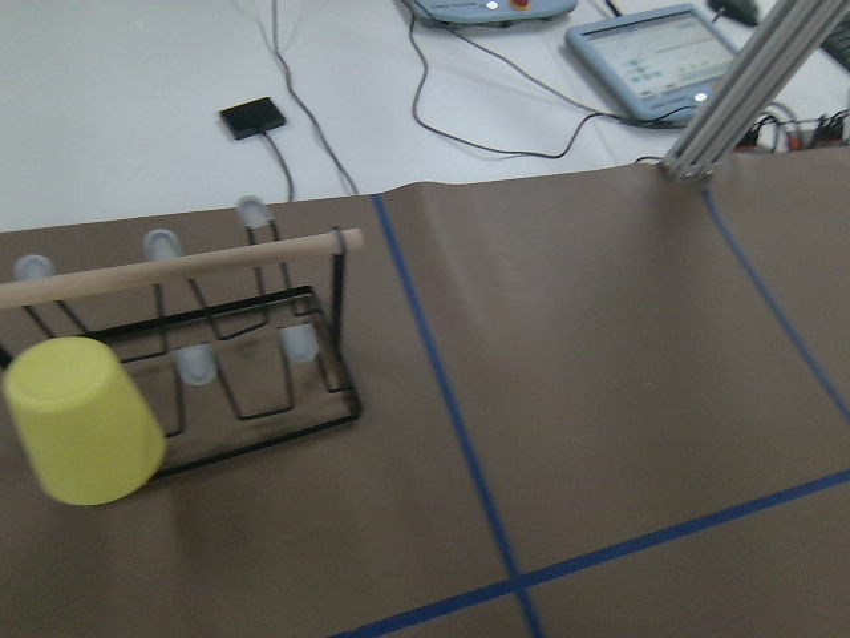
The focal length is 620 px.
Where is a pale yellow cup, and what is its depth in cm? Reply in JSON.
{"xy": [89, 432], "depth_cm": 35.7}
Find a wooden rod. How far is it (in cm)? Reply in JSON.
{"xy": [134, 275], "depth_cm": 35.8}
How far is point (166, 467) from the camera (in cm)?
48.2
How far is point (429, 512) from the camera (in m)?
0.490
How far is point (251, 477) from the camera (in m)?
0.486
